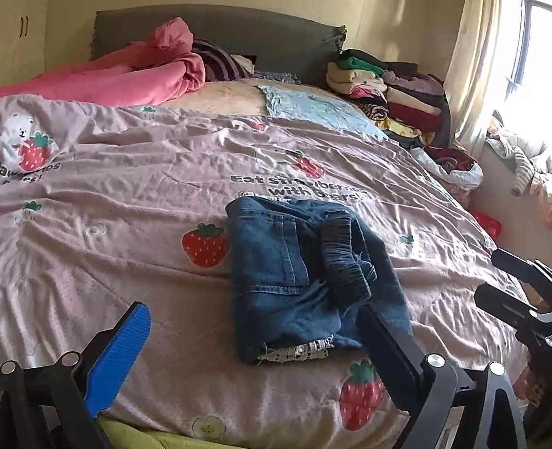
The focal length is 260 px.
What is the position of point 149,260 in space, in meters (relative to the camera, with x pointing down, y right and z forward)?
(0.039, -0.136, 0.251)

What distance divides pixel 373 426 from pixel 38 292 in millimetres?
381

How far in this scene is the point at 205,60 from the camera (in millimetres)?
1290

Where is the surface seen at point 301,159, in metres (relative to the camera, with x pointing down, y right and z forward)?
(-0.137, 0.055, 0.529)

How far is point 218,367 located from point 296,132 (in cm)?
64.2

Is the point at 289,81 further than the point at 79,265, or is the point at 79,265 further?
the point at 289,81

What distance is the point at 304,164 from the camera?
0.521m

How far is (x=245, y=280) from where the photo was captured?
213mm

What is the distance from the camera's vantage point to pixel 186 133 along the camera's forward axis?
0.504 m

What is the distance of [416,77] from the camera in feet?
5.218

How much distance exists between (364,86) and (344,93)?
0.178 meters

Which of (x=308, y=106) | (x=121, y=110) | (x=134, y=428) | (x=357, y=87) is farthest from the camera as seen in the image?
(x=357, y=87)

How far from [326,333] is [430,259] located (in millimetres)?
272

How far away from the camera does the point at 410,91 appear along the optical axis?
5.159 feet

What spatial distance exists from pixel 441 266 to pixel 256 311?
32.5 cm

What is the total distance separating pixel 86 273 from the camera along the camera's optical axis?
21.2 centimetres

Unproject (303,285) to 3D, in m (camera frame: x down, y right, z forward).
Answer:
(0.053, 0.024, 0.218)

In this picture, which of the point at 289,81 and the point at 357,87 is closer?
the point at 357,87

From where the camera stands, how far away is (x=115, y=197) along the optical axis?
0.318 meters

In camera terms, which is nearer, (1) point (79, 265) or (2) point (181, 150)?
(1) point (79, 265)

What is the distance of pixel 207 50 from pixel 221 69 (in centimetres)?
20.1

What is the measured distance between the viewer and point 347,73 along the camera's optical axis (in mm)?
1616

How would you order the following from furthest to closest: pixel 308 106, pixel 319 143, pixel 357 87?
pixel 357 87 → pixel 308 106 → pixel 319 143
